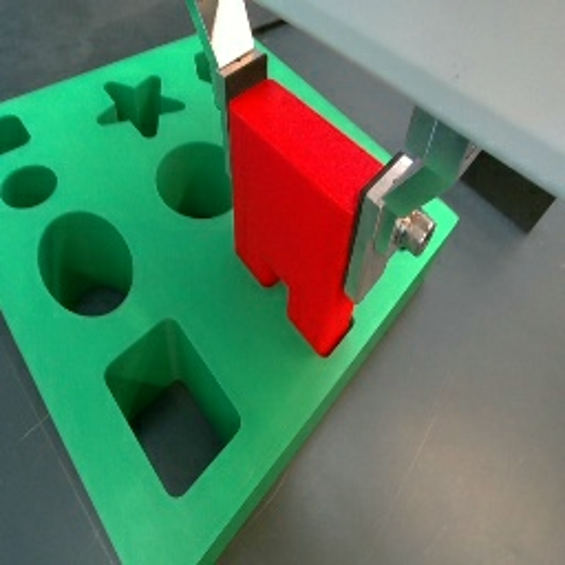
1. At what distance from the camera does the spot at (x=263, y=327) appear in inches?
6.3 inches
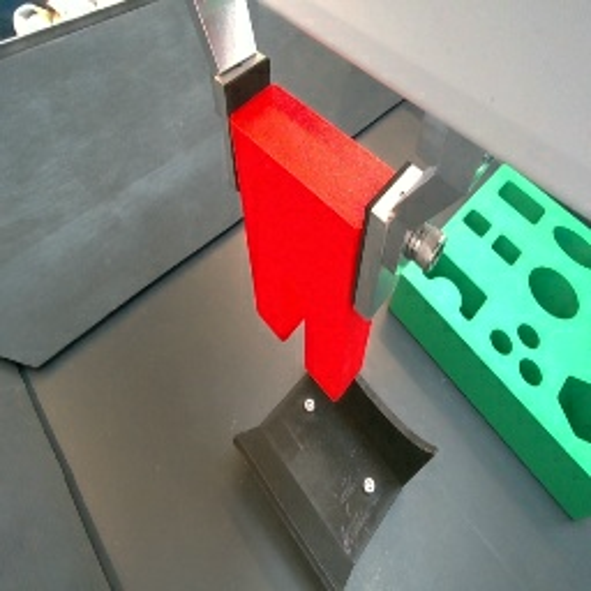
2. At what distance from the camera does the spot at (x=144, y=81) appear in inches?
15.4 inches
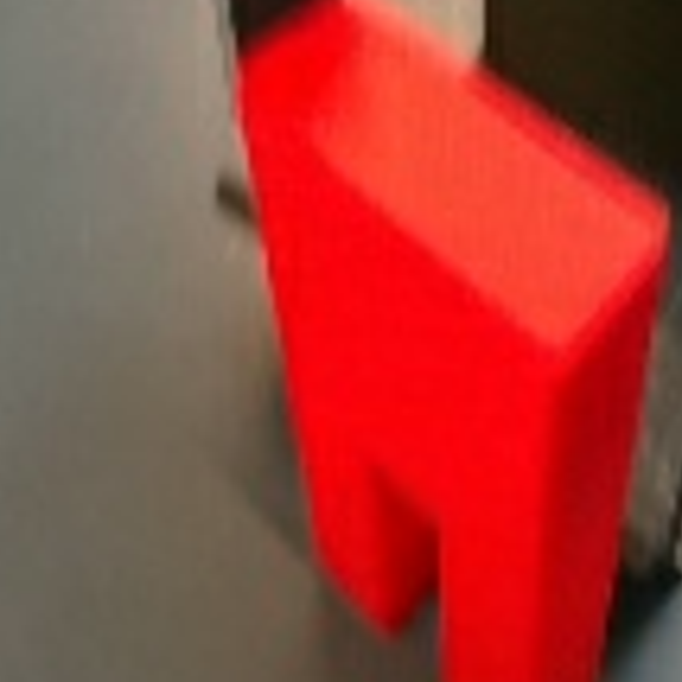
3. At what distance from the camera does the spot at (x=455, y=500) appear in inches?
6.1 inches
